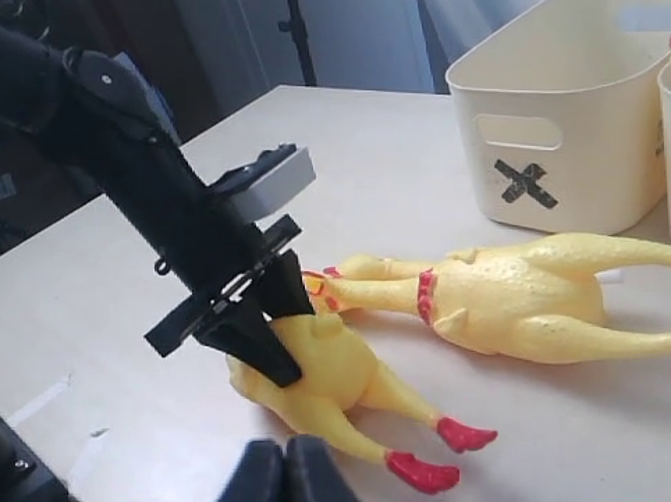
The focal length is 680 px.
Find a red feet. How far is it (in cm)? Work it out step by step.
Position in the image: (430, 479)
Edge pixels: (385, 463), (454, 485)
Apparent span = sqrt((454 - 385)^2 + (485 - 463)^2) = 72 px
Physical span: about 4.3 cm
Distance = focal length * physical span / apparent span = 680 * 4.3 / 72 = 40.6 cm
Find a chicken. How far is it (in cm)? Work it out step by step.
Position in the image: (526, 299)
Edge pixels: (517, 245), (517, 358)
Apparent span = 358 - 245 = 113 px
Physical span: about 8.1 cm
Distance = focal length * physical span / apparent span = 680 * 8.1 / 113 = 48.7 cm
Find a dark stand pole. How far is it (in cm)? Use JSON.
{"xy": [294, 27], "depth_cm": 126.5}
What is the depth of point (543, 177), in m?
0.588
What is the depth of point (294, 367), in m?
0.441
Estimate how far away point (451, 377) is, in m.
0.527
